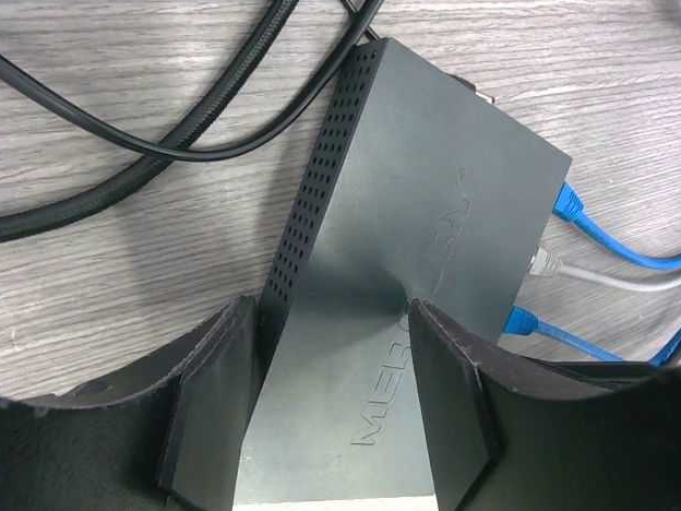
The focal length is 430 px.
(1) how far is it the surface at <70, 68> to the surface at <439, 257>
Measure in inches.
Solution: 4.9 inches
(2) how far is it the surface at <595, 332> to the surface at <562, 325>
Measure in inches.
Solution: 1.4 inches
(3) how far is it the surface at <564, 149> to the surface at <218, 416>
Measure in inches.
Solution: 7.7 inches
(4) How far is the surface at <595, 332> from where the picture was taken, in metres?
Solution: 0.262 metres
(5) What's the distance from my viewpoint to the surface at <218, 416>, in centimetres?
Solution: 9.9 centimetres
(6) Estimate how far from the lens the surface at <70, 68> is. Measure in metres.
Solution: 0.113 metres
